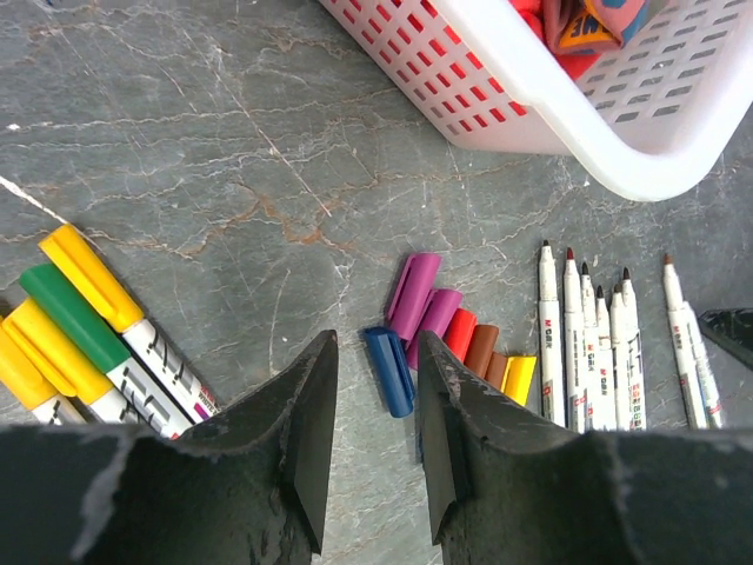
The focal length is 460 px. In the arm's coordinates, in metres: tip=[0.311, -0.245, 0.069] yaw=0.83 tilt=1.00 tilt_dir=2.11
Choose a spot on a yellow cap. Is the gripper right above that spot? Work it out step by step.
Yellow cap: pixel (64, 246)
Going straight down, the gripper lands at: (326, 332)
Error right in the picture ≈ -0.096 m
Error up in the picture ≈ 0.032 m
Picture right, in the arm's axes = (cos(yaw), sin(yaw)) = (cos(0.83), sin(0.83)) = (0.675, 0.738)
Picture up, in the arm's axes = (-sin(yaw), cos(yaw)) = (-0.738, 0.675)
Move = error right × picture right + error up × picture up = -0.096 × (0.675, 0.738) + 0.032 × (-0.738, 0.675) = (-0.088, -0.049) m
New position = tip + move = (0.311, -0.245) + (-0.088, -0.049) = (0.223, -0.294) m
Distance to move = √((-0.088)² + (-0.049)²) = 0.101 m
Lined up (within 0.02 m)? 0.101 ≥ 0.02, so no
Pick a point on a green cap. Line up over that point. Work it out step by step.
Green cap: pixel (48, 287)
Going straight down, the gripper lands at: (326, 332)
Error right in the picture ≈ -0.099 m
Error up in the picture ≈ 0.018 m
Picture right, in the arm's axes = (cos(yaw), sin(yaw)) = (cos(0.83), sin(0.83)) = (0.675, 0.738)
Picture up, in the arm's axes = (-sin(yaw), cos(yaw)) = (-0.738, 0.675)
Move = error right × picture right + error up × picture up = -0.099 × (0.675, 0.738) + 0.018 × (-0.738, 0.675) = (-0.080, -0.061) m
New position = tip + move = (0.311, -0.245) + (-0.080, -0.061) = (0.231, -0.306) m
Distance to move = √((-0.080)² + (-0.061)²) = 0.101 m
Lined up to begin with (within 0.02 m)? 0.101 ≥ 0.02, so no
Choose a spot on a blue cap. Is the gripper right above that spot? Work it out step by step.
Blue cap: pixel (382, 341)
Going straight down, the gripper lands at: (326, 332)
Error right in the picture ≈ 0.022 m
Error up in the picture ≈ -0.005 m
Picture right, in the arm's axes = (cos(yaw), sin(yaw)) = (cos(0.83), sin(0.83)) = (0.675, 0.738)
Picture up, in the arm's axes = (-sin(yaw), cos(yaw)) = (-0.738, 0.675)
Move = error right × picture right + error up × picture up = 0.022 × (0.675, 0.738) + (-0.005) × (-0.738, 0.675) = (0.019, 0.013) m
New position = tip + move = (0.311, -0.245) + (0.019, 0.013) = (0.330, -0.232) m
Distance to move = √(0.019² + 0.013²) = 0.023 m
Lined up (within 0.02 m)? 0.023 ≥ 0.02, so no
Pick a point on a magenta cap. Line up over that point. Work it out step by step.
Magenta cap: pixel (421, 265)
Going straight down, the gripper lands at: (326, 332)
Error right in the picture ≈ 0.042 m
Error up in the picture ≈ 0.029 m
Picture right, in the arm's axes = (cos(yaw), sin(yaw)) = (cos(0.83), sin(0.83)) = (0.675, 0.738)
Picture up, in the arm's axes = (-sin(yaw), cos(yaw)) = (-0.738, 0.675)
Move = error right × picture right + error up × picture up = 0.042 × (0.675, 0.738) + 0.029 × (-0.738, 0.675) = (0.007, 0.051) m
New position = tip + move = (0.311, -0.245) + (0.007, 0.051) = (0.318, -0.194) m
Distance to move = √(0.007² + 0.051²) = 0.051 m
Lined up to begin with (within 0.02 m)? 0.051 ≥ 0.02, so no
